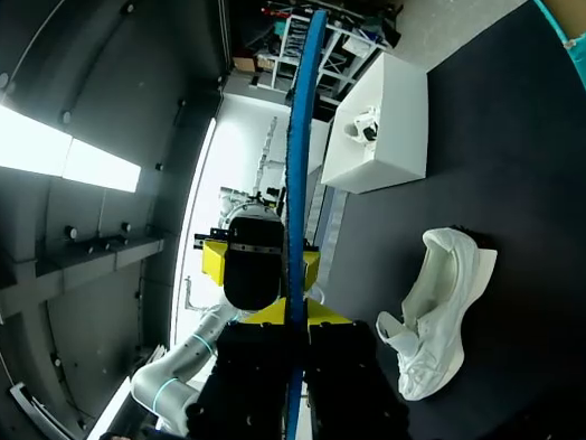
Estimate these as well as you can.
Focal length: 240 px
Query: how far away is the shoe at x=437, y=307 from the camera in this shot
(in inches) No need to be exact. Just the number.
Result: 10
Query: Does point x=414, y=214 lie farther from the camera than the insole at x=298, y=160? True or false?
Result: True
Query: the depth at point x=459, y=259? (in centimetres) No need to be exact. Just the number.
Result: 25
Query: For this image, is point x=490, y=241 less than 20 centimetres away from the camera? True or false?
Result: False
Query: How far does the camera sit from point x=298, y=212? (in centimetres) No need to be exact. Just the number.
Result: 9
